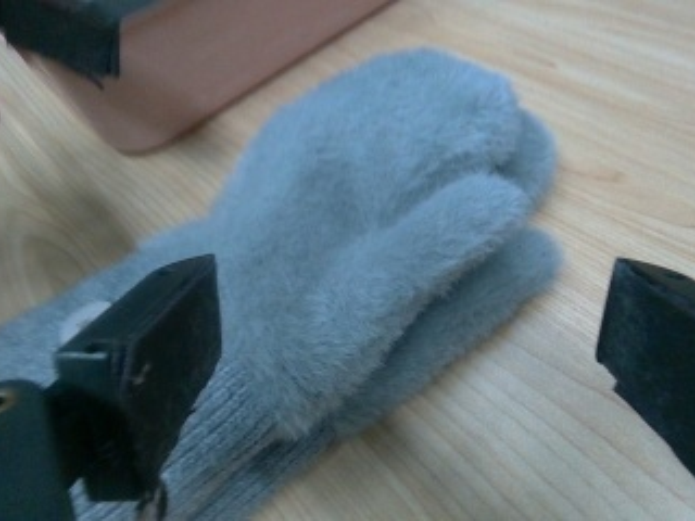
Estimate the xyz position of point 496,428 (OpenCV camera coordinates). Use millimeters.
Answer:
(53, 59, 164)

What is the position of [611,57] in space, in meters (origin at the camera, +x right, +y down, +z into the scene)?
(0.157, -0.121, 0.273)

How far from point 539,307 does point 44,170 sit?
0.285m

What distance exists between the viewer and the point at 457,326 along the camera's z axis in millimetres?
172

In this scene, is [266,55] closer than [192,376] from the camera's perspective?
No

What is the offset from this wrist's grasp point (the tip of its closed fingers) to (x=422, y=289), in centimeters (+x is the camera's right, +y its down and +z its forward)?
(1.2, 0.3, 4.0)

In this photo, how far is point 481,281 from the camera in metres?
0.174

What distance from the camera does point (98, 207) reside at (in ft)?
0.854

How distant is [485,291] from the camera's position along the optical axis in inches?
6.82

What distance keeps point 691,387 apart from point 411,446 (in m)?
0.110

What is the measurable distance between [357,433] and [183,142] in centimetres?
20.1

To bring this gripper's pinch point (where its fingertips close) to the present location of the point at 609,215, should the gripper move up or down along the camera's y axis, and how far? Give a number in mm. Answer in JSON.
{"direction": "up", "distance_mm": 26}

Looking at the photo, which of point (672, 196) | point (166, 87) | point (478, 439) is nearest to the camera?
point (478, 439)

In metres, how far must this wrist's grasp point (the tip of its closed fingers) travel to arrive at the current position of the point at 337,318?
0.043

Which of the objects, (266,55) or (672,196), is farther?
(266,55)

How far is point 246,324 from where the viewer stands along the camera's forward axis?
0.509ft

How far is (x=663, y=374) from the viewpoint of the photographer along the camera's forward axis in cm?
7.6

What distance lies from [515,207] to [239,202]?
100mm

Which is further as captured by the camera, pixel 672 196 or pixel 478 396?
pixel 672 196

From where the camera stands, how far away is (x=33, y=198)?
27.2 centimetres

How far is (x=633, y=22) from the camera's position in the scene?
0.290 metres

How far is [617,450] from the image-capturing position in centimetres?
15.4

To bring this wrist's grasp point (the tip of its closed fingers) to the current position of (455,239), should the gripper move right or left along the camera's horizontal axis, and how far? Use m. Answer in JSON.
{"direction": "right", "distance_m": 0.023}

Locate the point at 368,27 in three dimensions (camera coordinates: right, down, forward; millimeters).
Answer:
(15, -163, 329)

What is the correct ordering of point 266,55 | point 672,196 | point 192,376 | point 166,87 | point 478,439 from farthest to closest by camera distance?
point 266,55 > point 166,87 > point 672,196 > point 478,439 > point 192,376

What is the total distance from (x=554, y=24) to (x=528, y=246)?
0.202m
